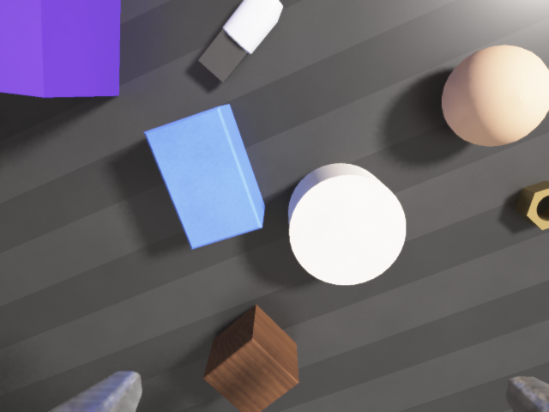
What's the left-right, up-down, front-back correction to get the jaws on the block seen at [208, 176]? 4.0 cm left; 4.0 cm up; 7.1 cm forward.
Which of these is nearer to the robot's fingertips: the ball or the nut? The ball.
What's the distance from the claw tips to the plug? About 13.7 cm.
What's the camera depth reading for the cap? About 17.3 cm.
my fingertips and point [242, 337], less than 14 cm apart? (Y/N) Y.
Shift needed to aim at the cap, excluding any forward motion? 1.6 cm right; 1.8 cm up.
